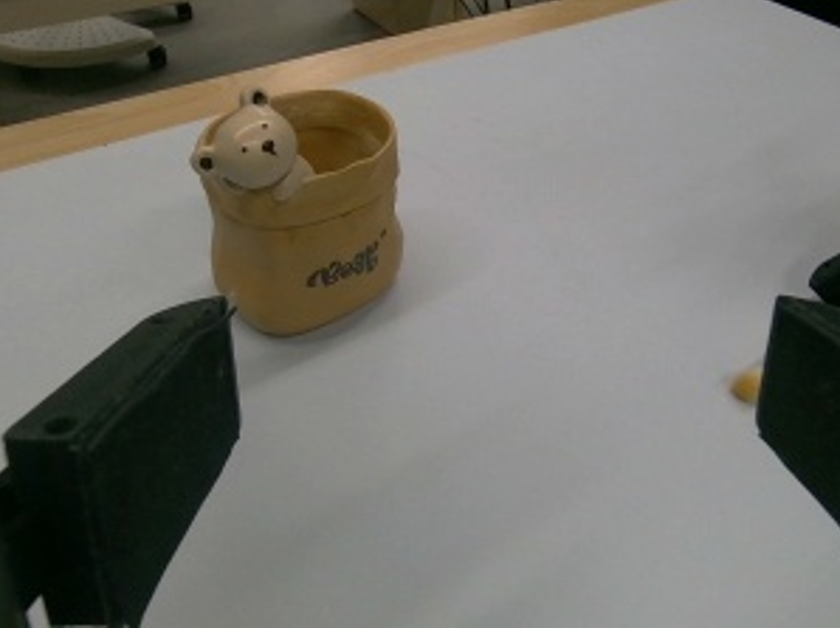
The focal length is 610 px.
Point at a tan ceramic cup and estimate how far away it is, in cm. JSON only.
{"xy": [308, 218], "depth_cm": 22.6}
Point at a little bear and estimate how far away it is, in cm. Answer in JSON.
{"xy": [246, 150], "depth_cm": 19.7}
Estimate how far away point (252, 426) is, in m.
0.23
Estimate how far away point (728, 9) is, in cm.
57.0
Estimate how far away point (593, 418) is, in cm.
23.8
